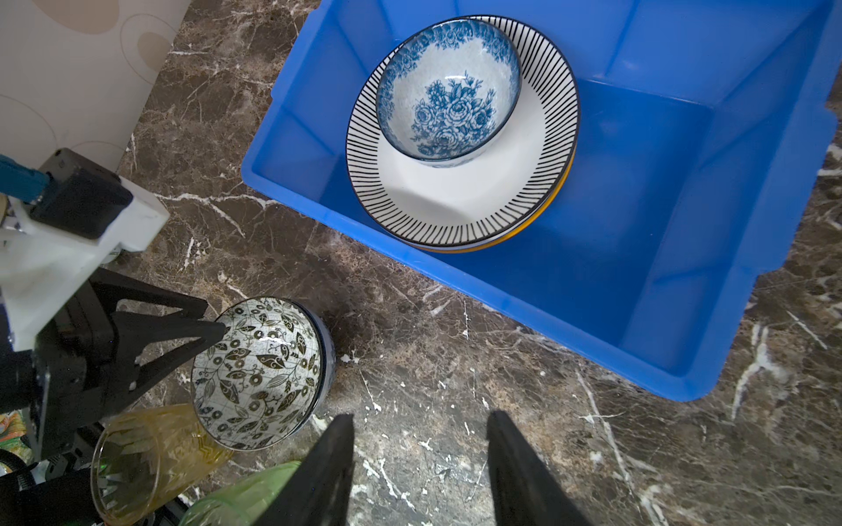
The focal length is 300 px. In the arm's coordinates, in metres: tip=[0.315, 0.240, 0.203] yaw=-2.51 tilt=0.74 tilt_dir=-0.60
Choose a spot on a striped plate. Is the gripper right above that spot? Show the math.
Striped plate: pixel (457, 209)
Where the gripper would land: (478, 364)
Offset right in the picture ≈ -0.008 m
Offset up in the picture ≈ 0.130 m
Picture right, in the arm's axes = (cos(yaw), sin(yaw)) = (cos(-2.51), sin(-2.51)) = (-0.807, -0.590)
Picture up, in the arm's axes = (-sin(yaw), cos(yaw)) = (0.590, -0.807)
Move = offset right × picture right + offset up × picture up = -0.008 × (-0.807, -0.590) + 0.130 × (0.590, -0.807) = (0.083, -0.100) m
Goal = tip + move = (0.315, 0.240) + (0.083, -0.100) = (0.398, 0.140) m
Length of the move = √(0.083² + (-0.100)²) = 0.130 m
Lined up (within 0.02 m)? 0.130 ≥ 0.02, so no
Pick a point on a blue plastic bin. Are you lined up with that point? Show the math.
Blue plastic bin: pixel (629, 272)
Where the gripper would land: (478, 364)
Offset right in the picture ≈ 0.130 m
Offset up in the picture ≈ 0.072 m
Picture right, in the arm's axes = (cos(yaw), sin(yaw)) = (cos(-2.51), sin(-2.51)) = (-0.807, -0.590)
Picture up, in the arm's axes = (-sin(yaw), cos(yaw)) = (0.590, -0.807)
Move = offset right × picture right + offset up × picture up = 0.130 × (-0.807, -0.590) + 0.072 × (0.590, -0.807) = (-0.062, -0.135) m
Goal = tip + move = (0.315, 0.240) + (-0.062, -0.135) = (0.253, 0.105) m
Length of the move = √((-0.062)² + (-0.135)²) = 0.149 m
Lined up (within 0.02 m)? 0.149 ≥ 0.02, so no
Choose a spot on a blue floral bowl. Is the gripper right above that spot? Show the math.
Blue floral bowl: pixel (448, 90)
Where the gripper would land: (478, 364)
Offset right in the picture ≈ -0.009 m
Offset up in the picture ≈ 0.236 m
Picture right, in the arm's axes = (cos(yaw), sin(yaw)) = (cos(-2.51), sin(-2.51)) = (-0.807, -0.590)
Picture up, in the arm's axes = (-sin(yaw), cos(yaw)) = (0.590, -0.807)
Move = offset right × picture right + offset up × picture up = -0.009 × (-0.807, -0.590) + 0.236 × (0.590, -0.807) = (0.147, -0.185) m
Goal = tip + move = (0.315, 0.240) + (0.147, -0.185) = (0.462, 0.055) m
Length of the move = √(0.147² + (-0.185)²) = 0.236 m
Lined up (within 0.02 m)? 0.236 ≥ 0.02, so no
